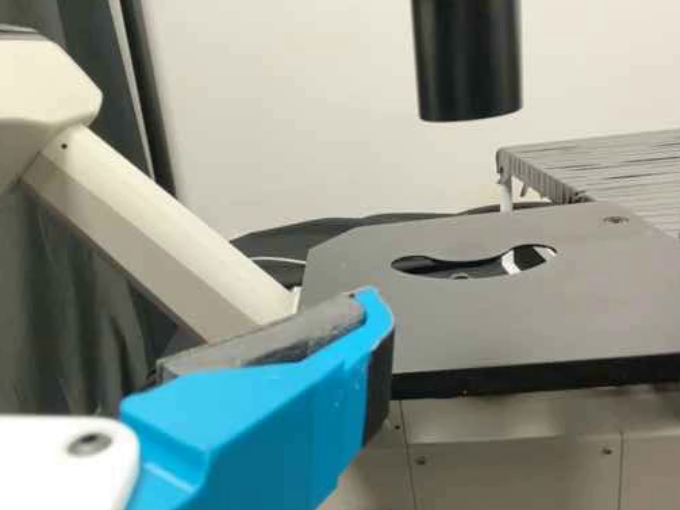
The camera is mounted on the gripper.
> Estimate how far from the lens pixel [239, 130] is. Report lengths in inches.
40.4 inches
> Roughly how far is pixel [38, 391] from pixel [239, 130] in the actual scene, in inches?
21.8 inches
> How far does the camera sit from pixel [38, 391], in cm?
96.9 centimeters
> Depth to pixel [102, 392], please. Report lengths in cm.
107.9 centimeters
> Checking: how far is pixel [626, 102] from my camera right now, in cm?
94.0 centimeters
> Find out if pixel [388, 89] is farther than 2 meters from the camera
no
